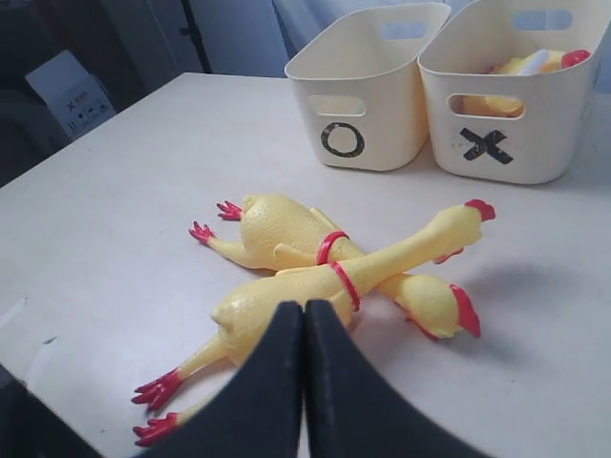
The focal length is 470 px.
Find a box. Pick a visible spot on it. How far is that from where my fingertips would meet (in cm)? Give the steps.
Where the fingertips would meet: at (301, 335), depth ≈ 12.0 cm
Box: at (72, 91), depth ≈ 165.4 cm
Forward = object depth - fingertip depth = 165.4 - 12.0 = 153.4 cm
Right of the fingertips ≈ -80.6 cm
Down from the fingertips ≈ -44.7 cm
Distance = sqrt(forward^2 + right^2 + down^2) = sqrt(153.4^2 + (-80.6)^2 + (-44.7)^2) = 179.0 cm
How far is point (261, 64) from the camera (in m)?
1.537
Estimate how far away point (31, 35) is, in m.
1.611
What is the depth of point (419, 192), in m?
0.585
